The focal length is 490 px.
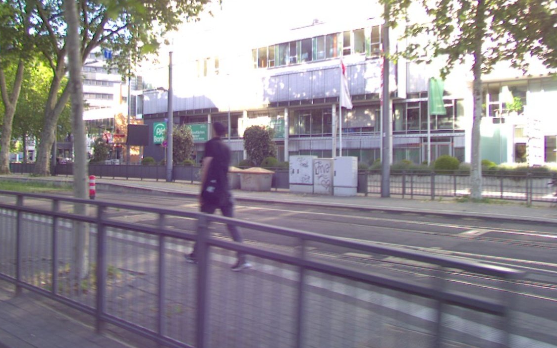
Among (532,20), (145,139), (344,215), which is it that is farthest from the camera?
(145,139)

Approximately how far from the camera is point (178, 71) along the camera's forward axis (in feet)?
193

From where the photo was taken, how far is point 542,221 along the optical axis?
11.8 meters

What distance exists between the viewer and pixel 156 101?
60825 millimetres

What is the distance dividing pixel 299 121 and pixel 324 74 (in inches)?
237

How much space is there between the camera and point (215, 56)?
2138 inches

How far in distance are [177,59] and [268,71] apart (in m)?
14.5

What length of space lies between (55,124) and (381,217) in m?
23.1

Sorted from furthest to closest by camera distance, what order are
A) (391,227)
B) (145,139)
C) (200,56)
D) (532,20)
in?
1. (200,56)
2. (145,139)
3. (532,20)
4. (391,227)

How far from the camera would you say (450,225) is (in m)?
11.5

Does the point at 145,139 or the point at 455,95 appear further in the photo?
the point at 145,139

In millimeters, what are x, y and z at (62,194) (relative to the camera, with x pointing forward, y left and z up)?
(19710, 8840, -814)

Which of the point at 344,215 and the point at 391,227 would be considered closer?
the point at 391,227

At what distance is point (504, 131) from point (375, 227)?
31.7m

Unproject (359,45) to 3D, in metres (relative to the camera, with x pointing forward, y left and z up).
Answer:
(45.17, -7.33, 11.41)

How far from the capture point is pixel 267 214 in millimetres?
12978

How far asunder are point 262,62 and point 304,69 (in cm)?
747

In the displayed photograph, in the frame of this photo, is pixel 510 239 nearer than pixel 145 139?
Yes

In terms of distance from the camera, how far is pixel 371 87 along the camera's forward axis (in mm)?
42866

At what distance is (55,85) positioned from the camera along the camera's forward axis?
29017 millimetres

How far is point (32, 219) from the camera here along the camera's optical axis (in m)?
10.0

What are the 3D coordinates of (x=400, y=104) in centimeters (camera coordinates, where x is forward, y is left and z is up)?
(4315, -1045, 588)

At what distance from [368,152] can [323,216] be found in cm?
3318
